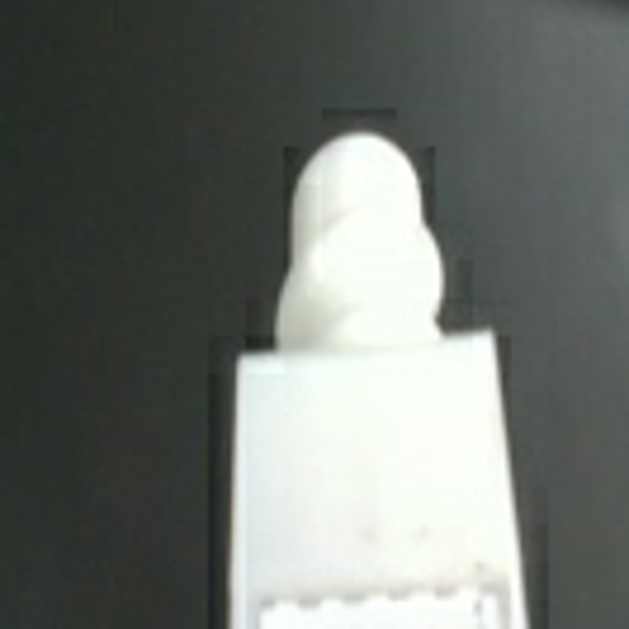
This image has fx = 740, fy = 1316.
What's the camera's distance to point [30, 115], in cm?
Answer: 18.6
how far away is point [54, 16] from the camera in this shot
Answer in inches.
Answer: 7.5
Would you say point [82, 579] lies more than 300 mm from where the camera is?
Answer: No.
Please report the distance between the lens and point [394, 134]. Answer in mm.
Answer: 188
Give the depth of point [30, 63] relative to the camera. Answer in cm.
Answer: 18.8
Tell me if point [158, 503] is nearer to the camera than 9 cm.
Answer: No.
